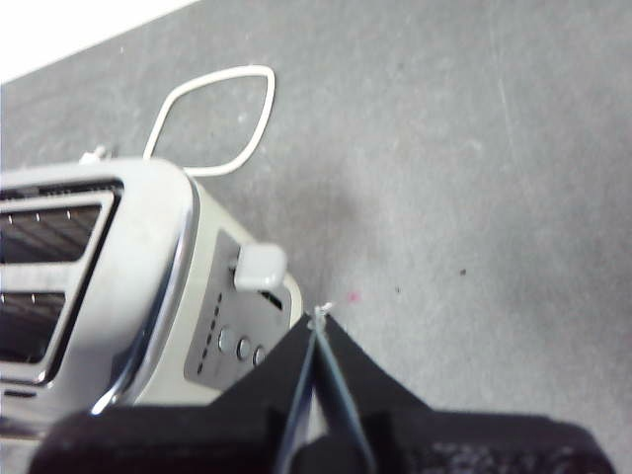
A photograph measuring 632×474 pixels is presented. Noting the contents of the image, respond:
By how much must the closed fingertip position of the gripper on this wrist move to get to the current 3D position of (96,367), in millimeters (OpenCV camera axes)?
(-102, 33, 67)

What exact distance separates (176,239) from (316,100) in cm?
31.8

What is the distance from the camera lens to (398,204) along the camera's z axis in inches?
15.75

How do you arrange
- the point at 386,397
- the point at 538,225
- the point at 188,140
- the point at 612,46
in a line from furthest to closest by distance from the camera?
1. the point at 188,140
2. the point at 612,46
3. the point at 538,225
4. the point at 386,397

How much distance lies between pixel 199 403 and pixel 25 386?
0.081 m

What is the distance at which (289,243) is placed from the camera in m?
0.419

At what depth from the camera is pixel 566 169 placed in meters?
0.364

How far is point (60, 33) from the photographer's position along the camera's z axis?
70.4 centimetres

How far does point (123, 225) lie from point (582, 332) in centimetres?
30.0

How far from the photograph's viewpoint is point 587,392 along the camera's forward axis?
0.291m

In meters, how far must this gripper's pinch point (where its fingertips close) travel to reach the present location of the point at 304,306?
0.254

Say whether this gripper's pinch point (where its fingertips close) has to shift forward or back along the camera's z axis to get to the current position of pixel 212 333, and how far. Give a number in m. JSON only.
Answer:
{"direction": "forward", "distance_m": 0.104}

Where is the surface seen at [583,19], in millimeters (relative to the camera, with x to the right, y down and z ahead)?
(249, -208, 427)

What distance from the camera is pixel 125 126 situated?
58.7 centimetres

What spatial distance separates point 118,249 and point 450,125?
1.035 feet

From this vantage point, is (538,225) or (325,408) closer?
(325,408)

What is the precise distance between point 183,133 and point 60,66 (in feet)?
1.112

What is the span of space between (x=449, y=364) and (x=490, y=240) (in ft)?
0.343

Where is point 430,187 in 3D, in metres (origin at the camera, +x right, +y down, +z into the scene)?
(0.095, -0.043, 0.398)

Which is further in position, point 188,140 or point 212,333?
point 188,140

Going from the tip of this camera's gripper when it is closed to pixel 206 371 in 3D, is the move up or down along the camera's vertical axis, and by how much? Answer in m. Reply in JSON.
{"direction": "down", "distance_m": 0.046}

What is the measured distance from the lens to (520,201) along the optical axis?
1.193 feet

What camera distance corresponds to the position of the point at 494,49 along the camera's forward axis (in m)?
0.445

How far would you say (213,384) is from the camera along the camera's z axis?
24.2cm

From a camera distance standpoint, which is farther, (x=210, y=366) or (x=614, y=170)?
(x=614, y=170)

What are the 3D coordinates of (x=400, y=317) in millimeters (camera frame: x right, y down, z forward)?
(61, 65, 353)

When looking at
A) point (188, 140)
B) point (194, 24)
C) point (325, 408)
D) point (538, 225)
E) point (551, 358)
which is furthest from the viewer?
point (194, 24)
